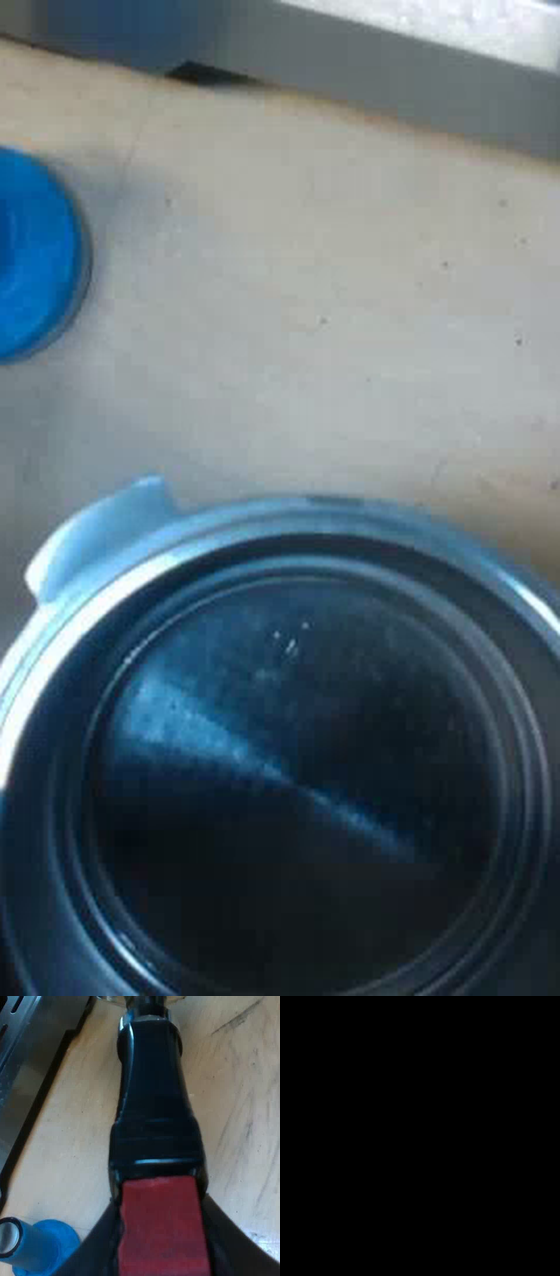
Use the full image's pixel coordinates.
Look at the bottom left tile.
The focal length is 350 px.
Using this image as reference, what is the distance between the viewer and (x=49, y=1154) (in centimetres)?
30.6

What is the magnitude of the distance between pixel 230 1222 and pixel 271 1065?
0.813 ft

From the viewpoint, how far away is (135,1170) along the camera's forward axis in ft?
0.30

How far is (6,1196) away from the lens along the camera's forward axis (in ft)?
0.97

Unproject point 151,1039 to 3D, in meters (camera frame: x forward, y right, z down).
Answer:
(0.138, 0.005, -0.037)

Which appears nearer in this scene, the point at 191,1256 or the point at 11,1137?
the point at 191,1256

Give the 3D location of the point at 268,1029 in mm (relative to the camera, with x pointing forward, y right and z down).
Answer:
(329, 119, -98)

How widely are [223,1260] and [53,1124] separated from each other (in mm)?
261

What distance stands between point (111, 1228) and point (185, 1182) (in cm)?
2.3

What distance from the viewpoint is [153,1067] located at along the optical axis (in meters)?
0.12

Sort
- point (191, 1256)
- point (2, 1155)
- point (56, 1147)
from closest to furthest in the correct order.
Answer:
1. point (191, 1256)
2. point (2, 1155)
3. point (56, 1147)

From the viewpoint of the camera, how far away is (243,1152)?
277 millimetres

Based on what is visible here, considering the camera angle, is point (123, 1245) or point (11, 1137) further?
point (11, 1137)

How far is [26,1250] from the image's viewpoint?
20.7 cm

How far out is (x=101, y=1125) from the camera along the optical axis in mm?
311

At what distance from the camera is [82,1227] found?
0.889ft
